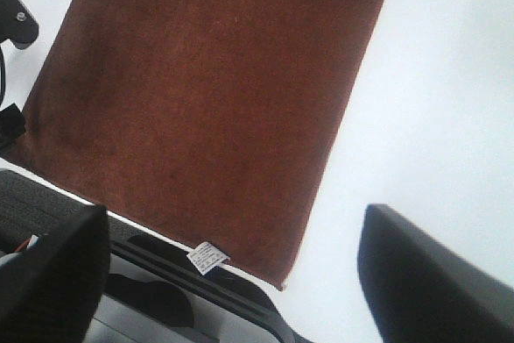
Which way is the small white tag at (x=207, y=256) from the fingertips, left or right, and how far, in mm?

21 mm left, more or less.

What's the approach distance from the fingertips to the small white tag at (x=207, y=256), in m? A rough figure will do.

That'd be 0.25 m.

